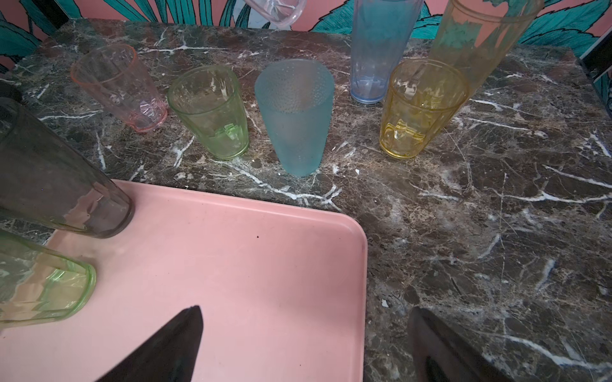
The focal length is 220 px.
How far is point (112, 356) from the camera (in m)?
0.216
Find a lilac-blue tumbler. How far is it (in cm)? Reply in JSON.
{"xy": [381, 49], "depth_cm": 28.4}
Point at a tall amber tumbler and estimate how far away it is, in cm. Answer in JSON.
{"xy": [477, 40], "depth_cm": 22.2}
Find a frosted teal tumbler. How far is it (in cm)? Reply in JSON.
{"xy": [295, 115], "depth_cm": 20.1}
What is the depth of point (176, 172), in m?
0.317
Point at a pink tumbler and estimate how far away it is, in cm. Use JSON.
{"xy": [119, 86], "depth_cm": 28.8}
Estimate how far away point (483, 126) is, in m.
0.324
